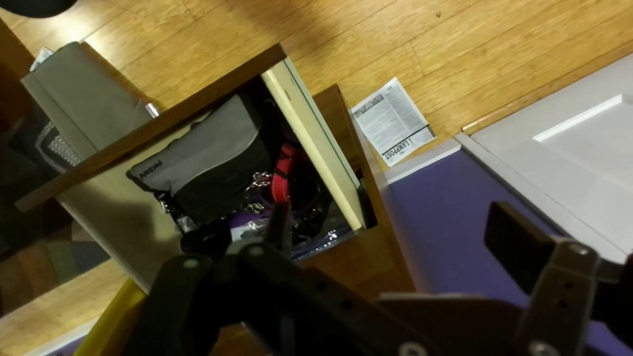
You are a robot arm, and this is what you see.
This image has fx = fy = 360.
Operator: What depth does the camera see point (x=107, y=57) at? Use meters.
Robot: 1.259
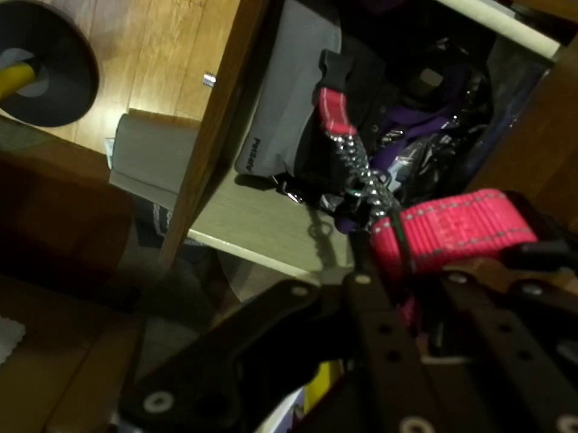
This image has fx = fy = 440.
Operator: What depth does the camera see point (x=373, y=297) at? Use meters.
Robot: 0.116
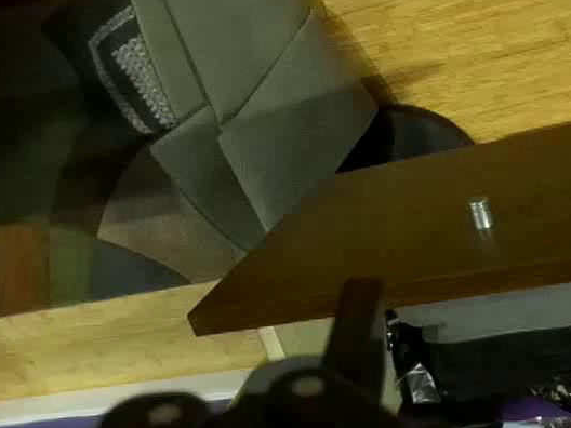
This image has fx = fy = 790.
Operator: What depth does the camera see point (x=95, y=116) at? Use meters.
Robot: 1.650
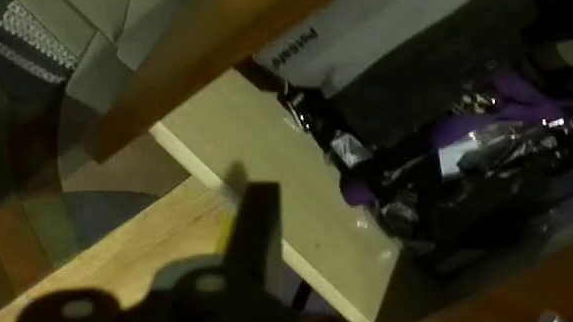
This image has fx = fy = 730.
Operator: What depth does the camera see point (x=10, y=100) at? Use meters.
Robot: 1.596
